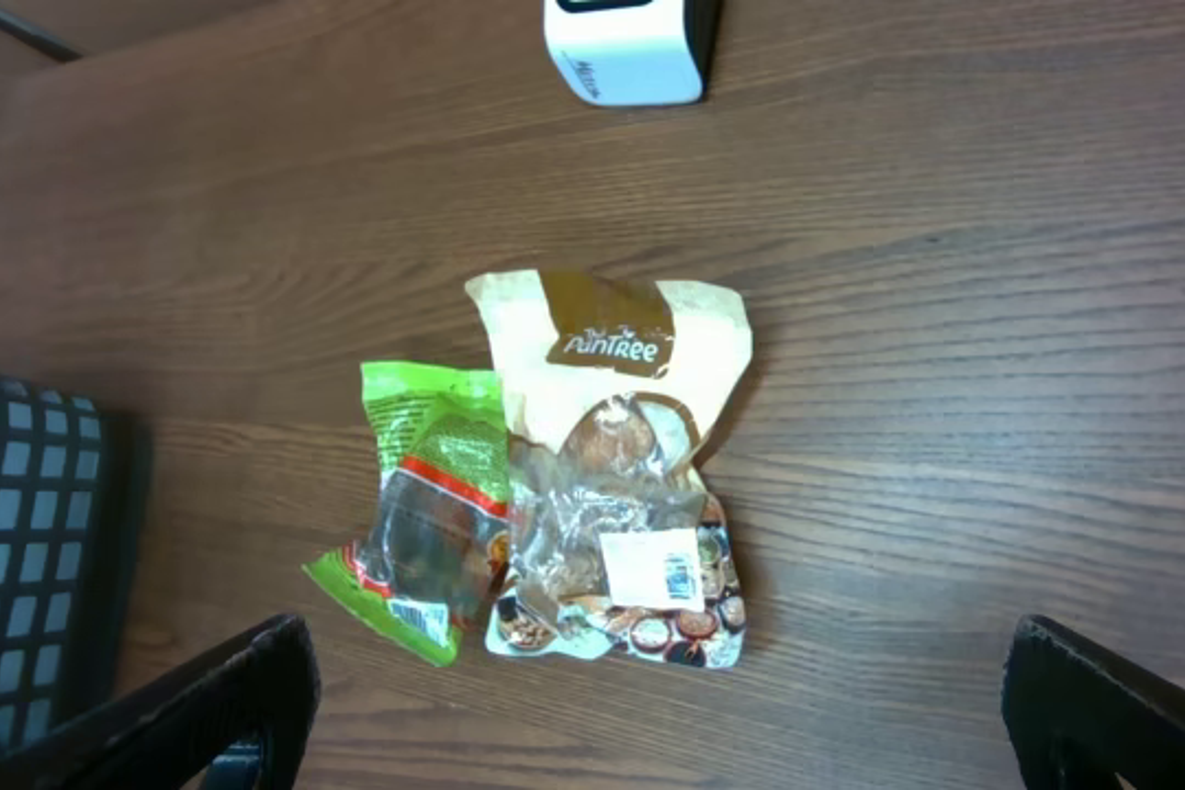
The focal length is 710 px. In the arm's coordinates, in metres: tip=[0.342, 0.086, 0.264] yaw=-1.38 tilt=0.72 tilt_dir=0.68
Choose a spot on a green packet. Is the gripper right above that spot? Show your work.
Green packet: at (411, 578)
Spot straight below the gripper: (874, 565)
Error right in the picture ≈ -0.235 m
Error up in the picture ≈ -0.012 m
Picture right, in the arm's axes = (cos(yaw), sin(yaw)) = (cos(-1.38), sin(-1.38)) = (0.190, -0.982)
Picture up, in the arm's axes = (-sin(yaw), cos(yaw)) = (0.982, 0.190)
Move = error right × picture right + error up × picture up = -0.235 × (0.190, -0.982) + (-0.012) × (0.982, 0.190) = (-0.056, 0.228) m
Target = tip + move = (0.342, 0.086) + (-0.056, 0.228) = (0.286, 0.314) m
Length of the move = √((-0.056)² + 0.228²) = 0.235 m
Lined up (within 0.02 m)? 0.235 ≥ 0.02, so no
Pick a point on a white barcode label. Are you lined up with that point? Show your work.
White barcode label: at (650, 558)
Spot straight below the gripper: (874, 565)
Error right in the picture ≈ -0.103 m
Error up in the picture ≈ 0.003 m
Picture right, in the arm's axes = (cos(yaw), sin(yaw)) = (cos(-1.38), sin(-1.38)) = (0.190, -0.982)
Picture up, in the arm's axes = (-sin(yaw), cos(yaw)) = (0.982, 0.190)
Move = error right × picture right + error up × picture up = -0.103 × (0.190, -0.982) + 0.003 × (0.982, 0.190) = (-0.017, 0.102) m
Target = tip + move = (0.342, 0.086) + (-0.017, 0.102) = (0.325, 0.188) m
Length of the move = √((-0.017)² + 0.102²) = 0.103 m
Lined up (within 0.02 m)? 0.103 ≥ 0.02, so no
